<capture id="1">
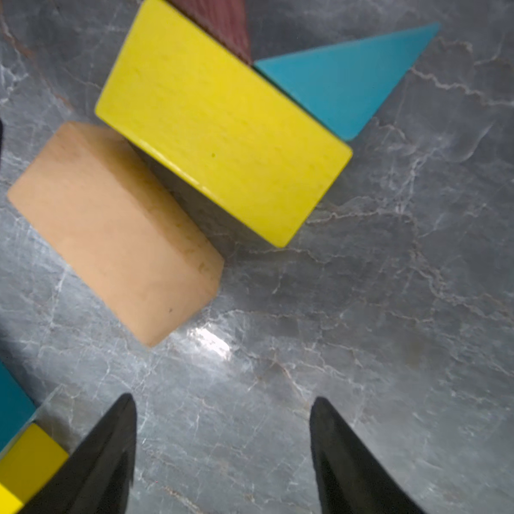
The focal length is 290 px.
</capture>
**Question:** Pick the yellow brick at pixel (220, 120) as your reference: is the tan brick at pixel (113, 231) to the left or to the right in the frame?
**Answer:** left

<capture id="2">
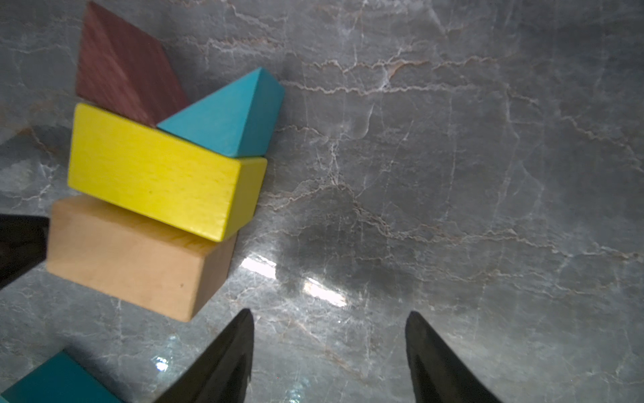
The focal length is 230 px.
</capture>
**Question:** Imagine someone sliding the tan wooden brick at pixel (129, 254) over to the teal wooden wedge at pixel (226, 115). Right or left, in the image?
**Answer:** right

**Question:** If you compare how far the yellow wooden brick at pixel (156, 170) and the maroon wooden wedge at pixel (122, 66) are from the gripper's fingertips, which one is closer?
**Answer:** yellow wooden brick

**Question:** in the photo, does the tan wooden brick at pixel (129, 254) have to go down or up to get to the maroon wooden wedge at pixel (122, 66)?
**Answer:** up

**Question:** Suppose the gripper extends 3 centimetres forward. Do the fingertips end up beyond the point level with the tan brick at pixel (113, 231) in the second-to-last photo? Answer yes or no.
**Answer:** Yes.

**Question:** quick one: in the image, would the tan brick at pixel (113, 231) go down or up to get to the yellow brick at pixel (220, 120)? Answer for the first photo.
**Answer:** up

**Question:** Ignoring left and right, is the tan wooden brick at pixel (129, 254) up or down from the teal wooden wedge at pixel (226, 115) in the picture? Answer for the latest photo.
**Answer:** down

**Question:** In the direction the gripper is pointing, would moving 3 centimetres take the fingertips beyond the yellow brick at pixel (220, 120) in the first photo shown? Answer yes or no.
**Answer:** Yes.

